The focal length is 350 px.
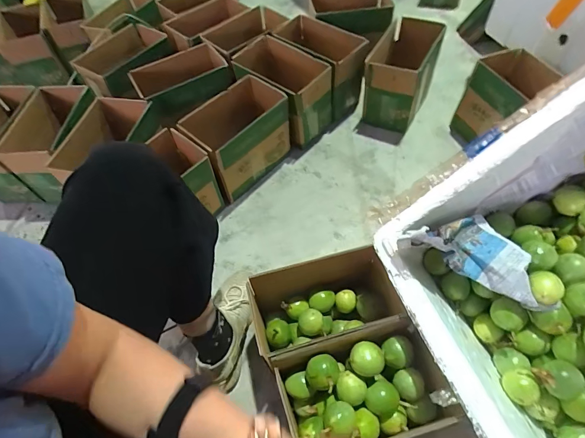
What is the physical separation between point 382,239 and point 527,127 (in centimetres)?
24.6

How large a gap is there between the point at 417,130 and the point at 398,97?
0.155 meters

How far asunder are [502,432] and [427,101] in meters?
1.043

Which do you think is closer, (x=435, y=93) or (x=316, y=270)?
(x=316, y=270)

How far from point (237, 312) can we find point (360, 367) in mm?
267

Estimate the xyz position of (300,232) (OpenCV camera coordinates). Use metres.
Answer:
(0.019, 0.033, 0.836)

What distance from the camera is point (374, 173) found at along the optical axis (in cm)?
94.3

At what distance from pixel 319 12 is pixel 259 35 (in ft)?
0.758

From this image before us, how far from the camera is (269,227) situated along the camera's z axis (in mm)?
851

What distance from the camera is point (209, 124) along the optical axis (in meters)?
0.811

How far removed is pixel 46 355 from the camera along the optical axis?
26.2cm

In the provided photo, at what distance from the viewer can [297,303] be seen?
65.6 centimetres

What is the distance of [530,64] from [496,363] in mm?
780

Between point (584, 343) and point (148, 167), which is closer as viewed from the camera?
point (148, 167)

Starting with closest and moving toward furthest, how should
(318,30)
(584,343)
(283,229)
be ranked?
(584,343)
(283,229)
(318,30)

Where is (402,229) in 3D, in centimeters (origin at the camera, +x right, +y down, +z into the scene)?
(16.7, 1.7, 52.8)

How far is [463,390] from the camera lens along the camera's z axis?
439 mm

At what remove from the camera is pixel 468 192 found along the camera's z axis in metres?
0.511

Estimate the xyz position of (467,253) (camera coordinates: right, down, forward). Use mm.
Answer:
(268, 53, 534)

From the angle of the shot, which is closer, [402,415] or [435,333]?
[435,333]

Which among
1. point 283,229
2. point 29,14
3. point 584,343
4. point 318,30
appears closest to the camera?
point 584,343

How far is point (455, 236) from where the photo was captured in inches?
21.67

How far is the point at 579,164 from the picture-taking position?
567mm
